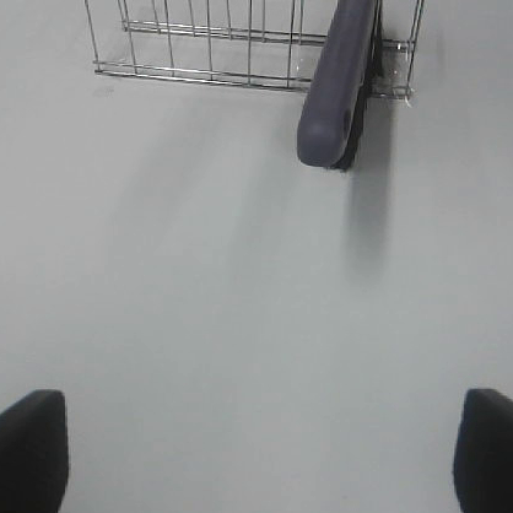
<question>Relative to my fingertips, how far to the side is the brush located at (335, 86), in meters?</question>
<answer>0.043 meters right, more or less.</answer>
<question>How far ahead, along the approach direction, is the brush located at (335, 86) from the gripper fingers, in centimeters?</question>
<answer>Around 23.2 centimeters forward.</answer>
